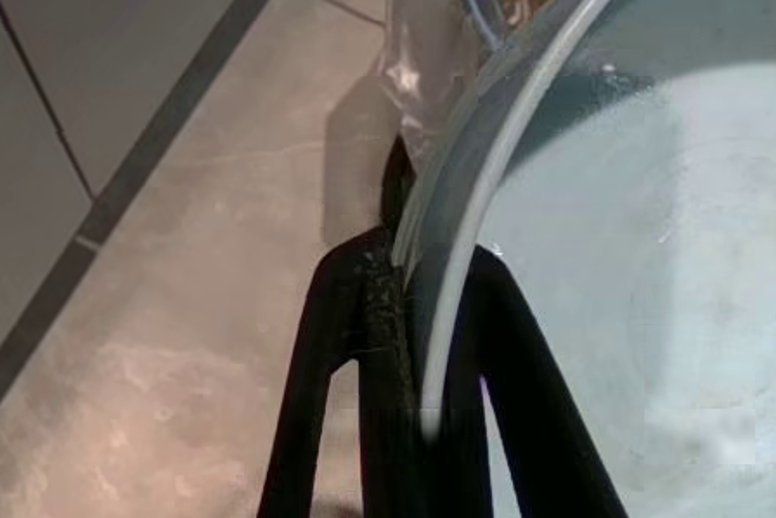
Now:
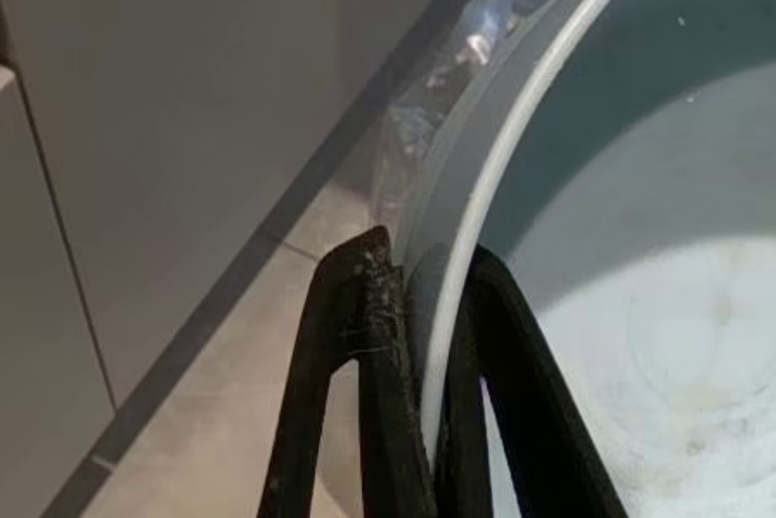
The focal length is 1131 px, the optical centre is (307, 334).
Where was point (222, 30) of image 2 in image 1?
out of view
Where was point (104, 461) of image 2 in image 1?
[89, 242]
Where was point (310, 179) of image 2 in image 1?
out of view
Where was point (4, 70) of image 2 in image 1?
out of view
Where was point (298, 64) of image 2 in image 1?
out of view
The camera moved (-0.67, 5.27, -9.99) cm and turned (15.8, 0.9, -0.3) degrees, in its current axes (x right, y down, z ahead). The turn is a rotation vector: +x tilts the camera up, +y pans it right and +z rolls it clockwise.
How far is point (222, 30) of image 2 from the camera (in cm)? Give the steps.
Same point in image 1: out of view, so can't triangulate
Depth by eye ≈ 64.1 cm
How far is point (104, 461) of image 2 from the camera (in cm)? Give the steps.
Same point in image 1: (89, 242)
Lens distortion: small
Without the rotation = (89, 242) rotated by (-15.8, -0.9, 0.3) degrees = (66, 556)
Disparity in y = 556 − 461 = 95 px
Pixels from centre = 556 − 334 = 222 px
Depth = (focal length × move down − pixels from centre × move ahead) / disparity = (1131 × 5.27 − 222 × (-9.99)) / 95 = (5960.37 − (-2217.78)) / 95 = 8178.15 / 95 = 86.1 cm
